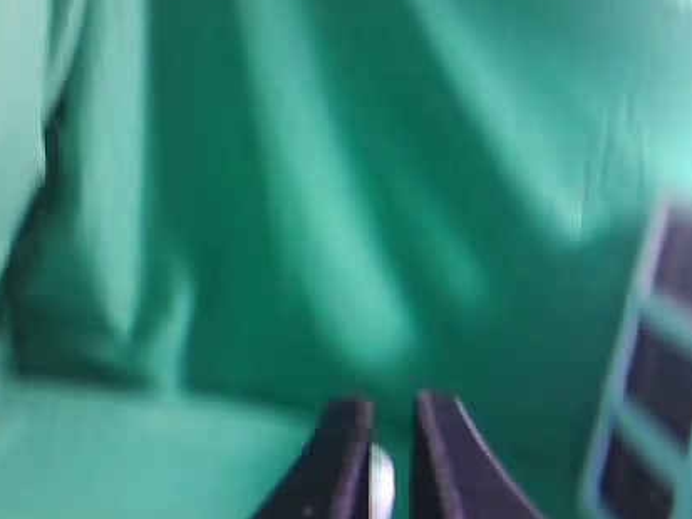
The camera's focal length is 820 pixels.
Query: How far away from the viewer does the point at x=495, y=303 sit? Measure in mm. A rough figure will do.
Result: 742 mm.
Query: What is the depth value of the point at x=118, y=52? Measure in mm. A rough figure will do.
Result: 643 mm.
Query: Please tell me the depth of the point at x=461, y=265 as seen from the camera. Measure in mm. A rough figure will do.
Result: 734 mm.
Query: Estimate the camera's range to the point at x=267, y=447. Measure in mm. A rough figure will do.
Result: 748 mm.
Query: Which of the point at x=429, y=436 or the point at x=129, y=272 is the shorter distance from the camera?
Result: The point at x=429, y=436.
